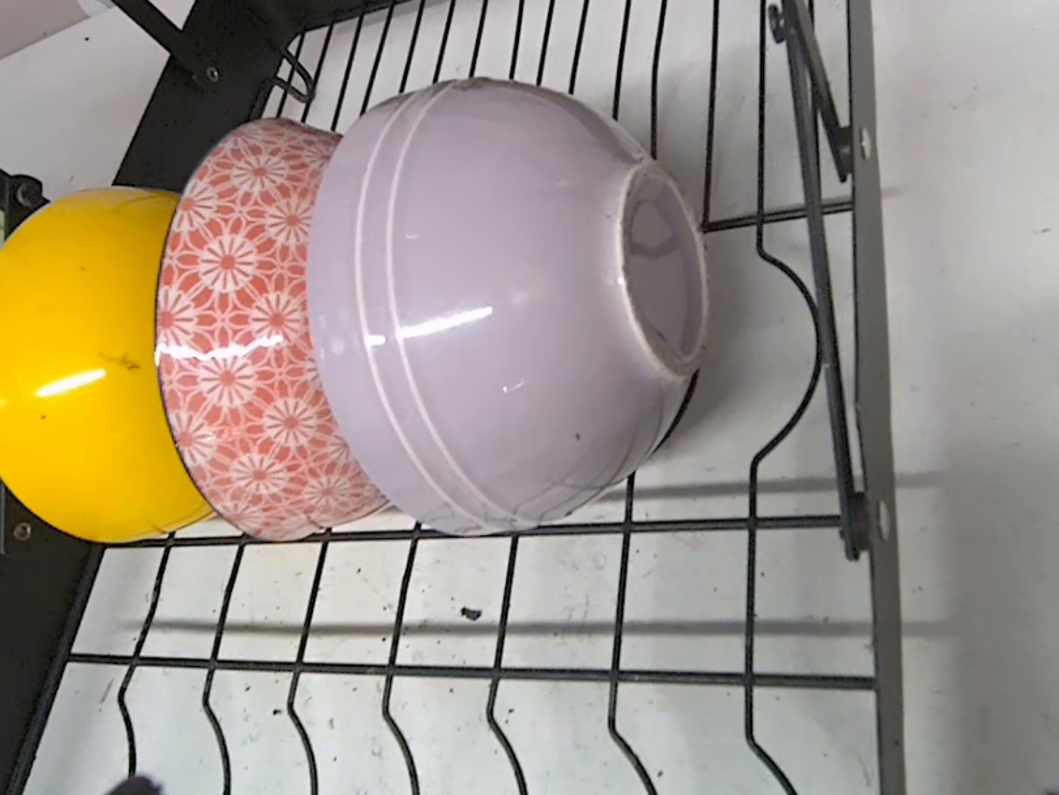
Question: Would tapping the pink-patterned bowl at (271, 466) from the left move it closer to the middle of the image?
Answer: yes

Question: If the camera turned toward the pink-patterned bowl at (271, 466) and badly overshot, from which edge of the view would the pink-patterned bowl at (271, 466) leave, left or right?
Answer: right

